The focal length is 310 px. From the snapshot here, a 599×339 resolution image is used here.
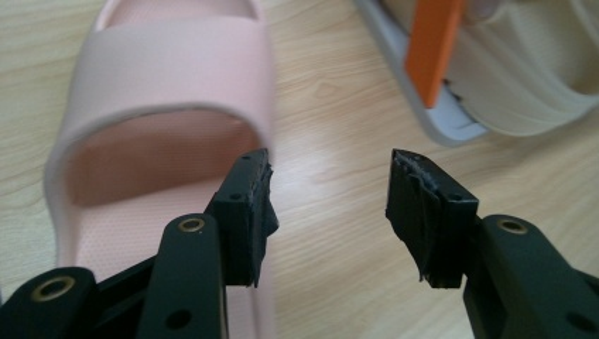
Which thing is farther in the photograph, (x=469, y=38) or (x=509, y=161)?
(x=509, y=161)

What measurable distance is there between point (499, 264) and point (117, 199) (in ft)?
0.549

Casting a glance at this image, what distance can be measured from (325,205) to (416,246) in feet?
0.345

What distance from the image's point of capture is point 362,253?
7.38 inches

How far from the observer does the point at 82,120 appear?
0.103 meters

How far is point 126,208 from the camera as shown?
0.161 metres

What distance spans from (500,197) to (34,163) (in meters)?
0.299

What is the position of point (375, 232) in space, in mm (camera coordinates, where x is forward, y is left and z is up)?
(194, -48, -40)

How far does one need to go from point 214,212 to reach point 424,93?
0.193 m

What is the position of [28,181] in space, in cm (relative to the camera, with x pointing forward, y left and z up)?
(15.3, 13.6, -0.6)

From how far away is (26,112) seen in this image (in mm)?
162

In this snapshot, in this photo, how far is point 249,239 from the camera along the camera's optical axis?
77 mm

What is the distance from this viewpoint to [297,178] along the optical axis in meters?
0.192

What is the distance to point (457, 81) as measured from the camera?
0.743 feet

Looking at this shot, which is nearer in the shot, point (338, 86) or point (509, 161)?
point (338, 86)

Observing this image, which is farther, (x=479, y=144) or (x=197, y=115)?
(x=479, y=144)

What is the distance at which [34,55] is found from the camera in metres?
0.173

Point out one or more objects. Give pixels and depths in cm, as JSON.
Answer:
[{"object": "pink foam slide sandal", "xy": [170, 106], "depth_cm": 10.9}]
